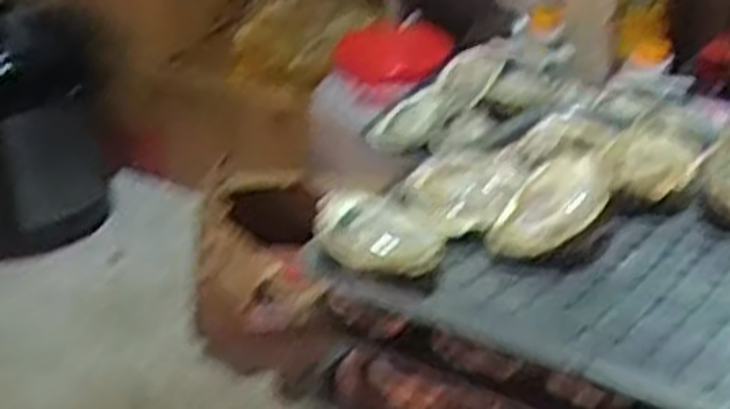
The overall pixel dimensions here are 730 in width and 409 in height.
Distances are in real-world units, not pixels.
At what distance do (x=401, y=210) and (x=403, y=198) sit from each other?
0.045 feet

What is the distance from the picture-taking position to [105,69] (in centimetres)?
160.4

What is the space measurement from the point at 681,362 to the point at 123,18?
1213 millimetres

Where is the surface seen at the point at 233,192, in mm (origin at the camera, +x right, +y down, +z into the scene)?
(-150, -14, 1265)

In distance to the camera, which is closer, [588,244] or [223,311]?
[588,244]

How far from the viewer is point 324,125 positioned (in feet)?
4.688

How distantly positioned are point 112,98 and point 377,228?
1.152 metres

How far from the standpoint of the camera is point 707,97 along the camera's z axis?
123.6 centimetres

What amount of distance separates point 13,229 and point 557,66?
2.544 ft

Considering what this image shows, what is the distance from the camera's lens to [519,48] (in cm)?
133.2

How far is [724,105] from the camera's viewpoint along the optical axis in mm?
1232

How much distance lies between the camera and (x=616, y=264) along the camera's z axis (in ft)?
1.973

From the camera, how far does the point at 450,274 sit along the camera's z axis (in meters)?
0.585

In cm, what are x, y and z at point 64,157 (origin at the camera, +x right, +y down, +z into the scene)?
(-41.4, -6.4, 154.2)

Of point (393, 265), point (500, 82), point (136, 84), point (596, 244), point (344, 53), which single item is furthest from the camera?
point (136, 84)

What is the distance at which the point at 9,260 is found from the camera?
1547 millimetres

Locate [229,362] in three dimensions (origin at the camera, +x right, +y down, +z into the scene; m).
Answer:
(-0.160, 0.189, 1.312)

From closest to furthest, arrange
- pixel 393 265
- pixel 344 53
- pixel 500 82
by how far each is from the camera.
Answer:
pixel 393 265
pixel 500 82
pixel 344 53

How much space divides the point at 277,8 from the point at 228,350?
24.10 inches

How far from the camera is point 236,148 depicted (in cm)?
156.7

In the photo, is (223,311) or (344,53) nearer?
(223,311)

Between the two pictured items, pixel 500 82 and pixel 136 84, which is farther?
pixel 136 84

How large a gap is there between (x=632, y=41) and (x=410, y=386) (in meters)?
0.919
